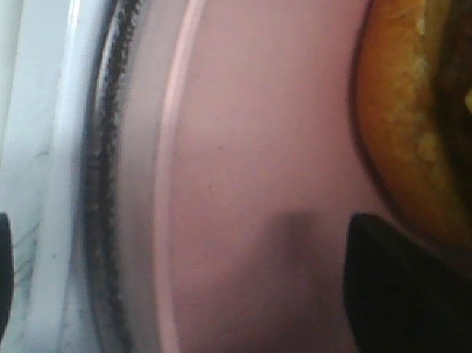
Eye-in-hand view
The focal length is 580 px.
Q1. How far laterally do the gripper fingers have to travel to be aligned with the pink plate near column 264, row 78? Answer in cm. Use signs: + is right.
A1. 2.2

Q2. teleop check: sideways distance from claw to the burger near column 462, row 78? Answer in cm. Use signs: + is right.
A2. 6.9

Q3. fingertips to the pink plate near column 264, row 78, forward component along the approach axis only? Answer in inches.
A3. 1.6

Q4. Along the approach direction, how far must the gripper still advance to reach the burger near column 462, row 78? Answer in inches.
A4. 1.3

